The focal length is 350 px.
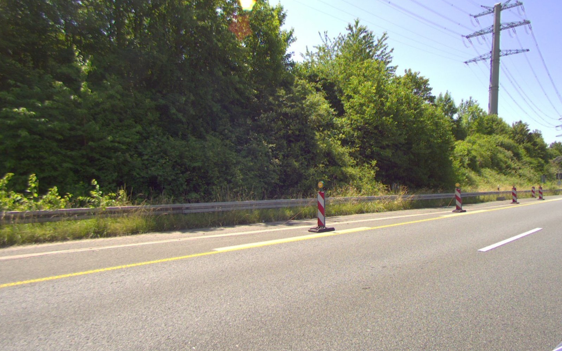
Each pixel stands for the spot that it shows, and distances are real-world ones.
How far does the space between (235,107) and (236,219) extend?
31.6 feet

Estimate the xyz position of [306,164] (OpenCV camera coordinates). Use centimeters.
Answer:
(144, -62, 1968)

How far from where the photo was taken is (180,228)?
1091 centimetres

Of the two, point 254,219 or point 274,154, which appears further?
point 274,154

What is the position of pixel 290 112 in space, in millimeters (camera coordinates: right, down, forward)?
(520, -3385, 19668)

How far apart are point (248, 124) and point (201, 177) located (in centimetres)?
633

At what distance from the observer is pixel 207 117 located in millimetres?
17966

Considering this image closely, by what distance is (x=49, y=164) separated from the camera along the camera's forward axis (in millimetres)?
12183

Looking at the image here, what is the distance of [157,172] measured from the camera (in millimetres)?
12554

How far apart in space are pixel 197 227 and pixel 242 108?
11799 millimetres

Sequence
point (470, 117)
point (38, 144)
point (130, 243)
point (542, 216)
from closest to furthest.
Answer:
point (130, 243) < point (38, 144) < point (542, 216) < point (470, 117)

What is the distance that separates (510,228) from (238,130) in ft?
42.8

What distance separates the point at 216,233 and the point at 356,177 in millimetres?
12334

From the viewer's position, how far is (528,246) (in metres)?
8.05

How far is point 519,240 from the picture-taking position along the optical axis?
8854 millimetres

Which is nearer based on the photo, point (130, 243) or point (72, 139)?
point (130, 243)

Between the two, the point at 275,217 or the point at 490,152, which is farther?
the point at 490,152

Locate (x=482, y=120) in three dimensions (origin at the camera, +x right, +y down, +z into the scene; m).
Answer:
(33.07, -8.71, 57.04)

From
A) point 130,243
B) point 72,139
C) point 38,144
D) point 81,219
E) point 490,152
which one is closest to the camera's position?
point 130,243

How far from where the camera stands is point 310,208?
14761 mm

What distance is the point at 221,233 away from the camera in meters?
10.0

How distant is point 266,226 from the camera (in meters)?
11.7

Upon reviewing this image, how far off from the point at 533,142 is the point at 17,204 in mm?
78397
